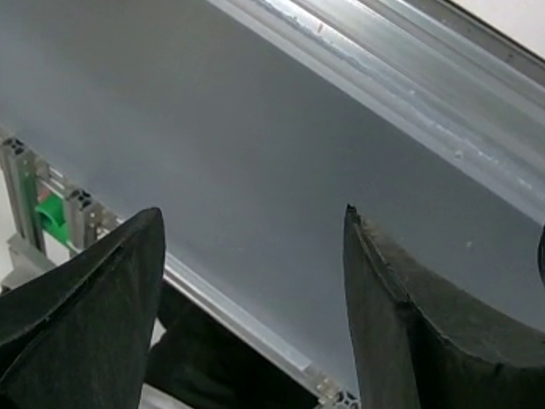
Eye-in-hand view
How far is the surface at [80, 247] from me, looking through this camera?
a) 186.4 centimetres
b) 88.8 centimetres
b
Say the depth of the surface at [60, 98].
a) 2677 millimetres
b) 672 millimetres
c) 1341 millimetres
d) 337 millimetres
b
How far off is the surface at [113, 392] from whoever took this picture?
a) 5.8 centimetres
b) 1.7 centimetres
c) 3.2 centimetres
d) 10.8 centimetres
d
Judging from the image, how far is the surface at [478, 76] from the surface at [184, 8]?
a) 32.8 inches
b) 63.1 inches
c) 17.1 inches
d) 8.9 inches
d
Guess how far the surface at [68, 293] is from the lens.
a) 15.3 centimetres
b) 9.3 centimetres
b
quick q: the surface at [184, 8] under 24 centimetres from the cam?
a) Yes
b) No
b
